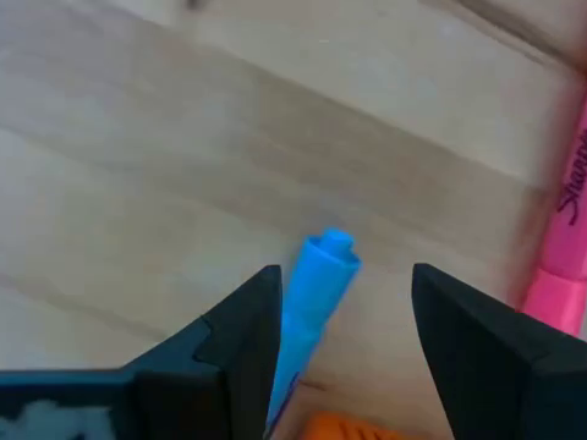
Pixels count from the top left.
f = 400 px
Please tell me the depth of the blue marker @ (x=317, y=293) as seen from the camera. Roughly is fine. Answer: 13 cm
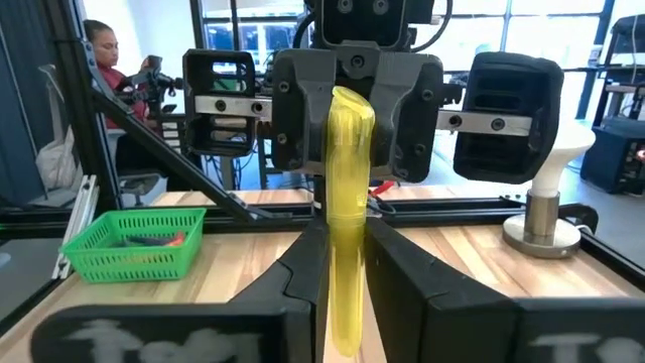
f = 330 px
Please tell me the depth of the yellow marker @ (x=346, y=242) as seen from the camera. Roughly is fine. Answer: 10 cm
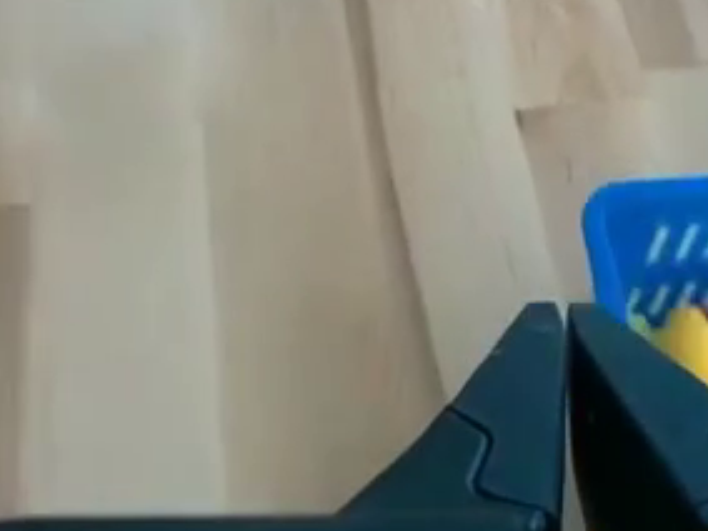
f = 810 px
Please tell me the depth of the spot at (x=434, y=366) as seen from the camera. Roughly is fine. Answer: 20 cm
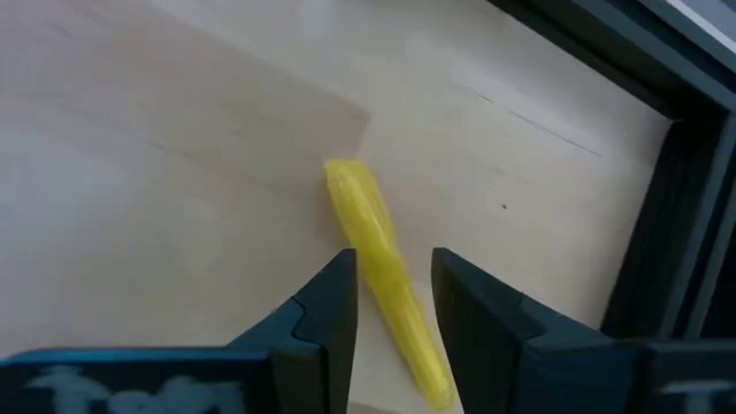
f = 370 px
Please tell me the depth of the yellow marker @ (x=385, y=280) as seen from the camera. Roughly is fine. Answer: 13 cm
